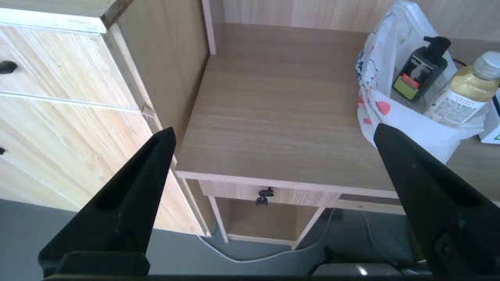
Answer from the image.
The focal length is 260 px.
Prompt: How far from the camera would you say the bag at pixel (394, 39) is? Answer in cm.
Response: 52.3

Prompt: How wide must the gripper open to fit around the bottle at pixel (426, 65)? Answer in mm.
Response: 64

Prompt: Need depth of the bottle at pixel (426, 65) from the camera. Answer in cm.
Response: 49.0

